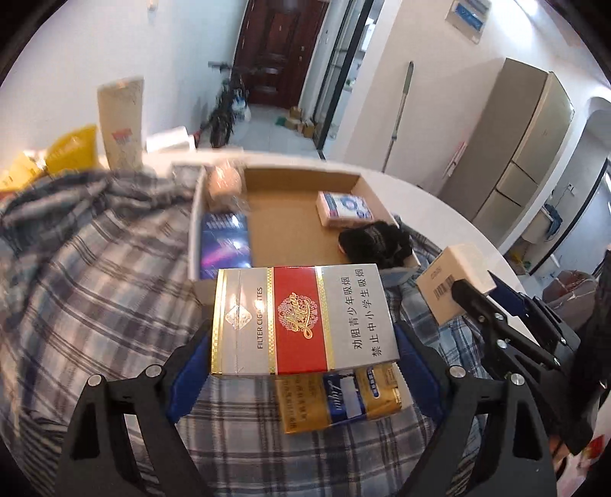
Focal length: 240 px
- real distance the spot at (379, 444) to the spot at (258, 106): 4.20 m
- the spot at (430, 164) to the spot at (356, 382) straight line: 1.83 m
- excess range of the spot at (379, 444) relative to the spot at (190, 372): 0.07 m
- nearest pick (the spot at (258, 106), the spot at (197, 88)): The spot at (197, 88)
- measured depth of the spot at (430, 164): 1.51 m
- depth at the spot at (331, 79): 2.07 m
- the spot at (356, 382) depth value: 0.15 m
